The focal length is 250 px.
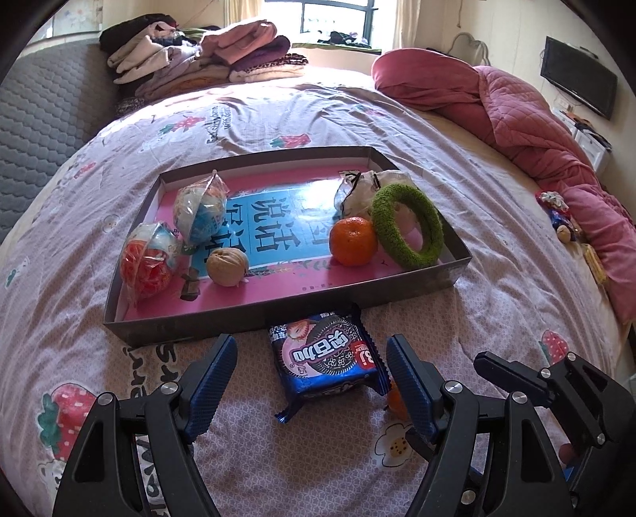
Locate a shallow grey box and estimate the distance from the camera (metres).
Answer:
(286,314), 0.159 metres

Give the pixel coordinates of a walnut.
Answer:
[227,261]

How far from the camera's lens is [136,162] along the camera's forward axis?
0.335 metres

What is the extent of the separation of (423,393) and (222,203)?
21.4cm

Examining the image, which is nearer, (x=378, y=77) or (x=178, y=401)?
(x=178, y=401)

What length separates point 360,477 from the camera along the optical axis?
0.109 metres

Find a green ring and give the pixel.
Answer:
(408, 231)

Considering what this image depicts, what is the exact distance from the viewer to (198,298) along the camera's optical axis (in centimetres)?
18.1

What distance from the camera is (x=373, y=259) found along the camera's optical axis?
21.1cm

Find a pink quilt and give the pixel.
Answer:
(537, 131)

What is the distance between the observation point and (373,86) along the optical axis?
2.501 feet

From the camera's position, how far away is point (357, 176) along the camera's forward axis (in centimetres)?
21.8

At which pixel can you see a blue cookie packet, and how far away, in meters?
(326, 358), 0.132 meters

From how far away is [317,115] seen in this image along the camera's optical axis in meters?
0.461

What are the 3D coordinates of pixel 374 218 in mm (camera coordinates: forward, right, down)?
(187, 48, -43)

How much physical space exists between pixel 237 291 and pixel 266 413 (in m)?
0.096

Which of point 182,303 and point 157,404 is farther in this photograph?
point 182,303

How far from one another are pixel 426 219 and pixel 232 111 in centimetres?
53.1

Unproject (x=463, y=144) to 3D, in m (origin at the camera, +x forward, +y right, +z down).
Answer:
(0.477, 0.379, -0.325)

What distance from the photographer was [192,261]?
206mm

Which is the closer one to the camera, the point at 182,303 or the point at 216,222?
the point at 182,303

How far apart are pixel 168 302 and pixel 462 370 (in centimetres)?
24.0
